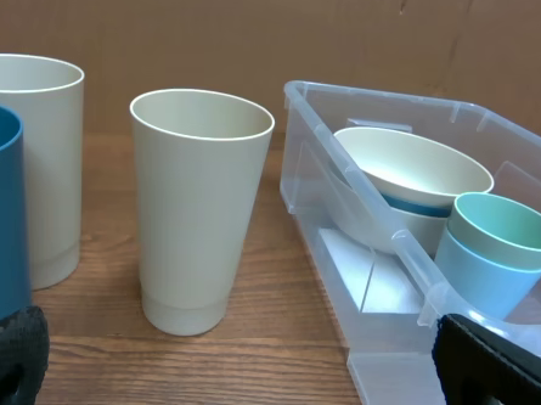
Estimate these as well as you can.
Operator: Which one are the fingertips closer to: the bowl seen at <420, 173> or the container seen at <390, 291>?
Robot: the container
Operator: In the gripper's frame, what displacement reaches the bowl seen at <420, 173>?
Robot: 21.5 cm right, then 12.5 cm down, then 37.2 cm forward
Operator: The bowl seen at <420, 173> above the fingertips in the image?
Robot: yes
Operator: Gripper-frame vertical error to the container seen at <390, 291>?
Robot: 9.3 cm down
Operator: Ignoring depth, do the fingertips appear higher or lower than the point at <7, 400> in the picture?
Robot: higher
